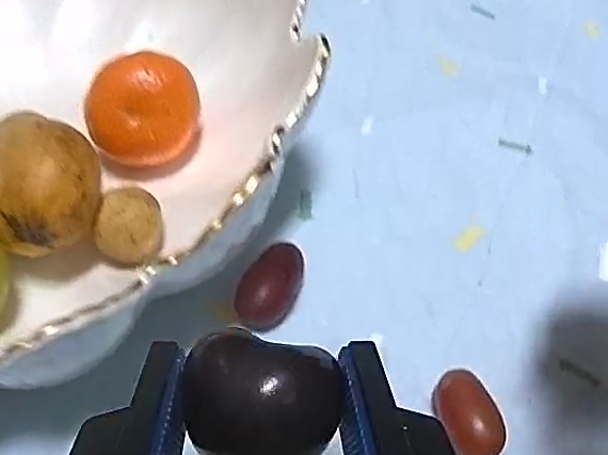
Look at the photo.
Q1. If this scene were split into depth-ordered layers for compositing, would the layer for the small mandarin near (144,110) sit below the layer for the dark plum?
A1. yes

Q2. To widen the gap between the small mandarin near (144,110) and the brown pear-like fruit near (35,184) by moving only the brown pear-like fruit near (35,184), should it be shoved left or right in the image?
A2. left

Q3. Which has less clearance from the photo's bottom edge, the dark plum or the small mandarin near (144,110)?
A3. the dark plum

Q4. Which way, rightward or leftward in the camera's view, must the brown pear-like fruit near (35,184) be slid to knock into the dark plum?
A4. rightward

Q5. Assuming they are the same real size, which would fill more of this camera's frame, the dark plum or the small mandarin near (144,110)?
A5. the dark plum

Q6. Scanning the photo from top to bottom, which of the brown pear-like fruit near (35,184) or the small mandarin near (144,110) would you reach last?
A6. the brown pear-like fruit

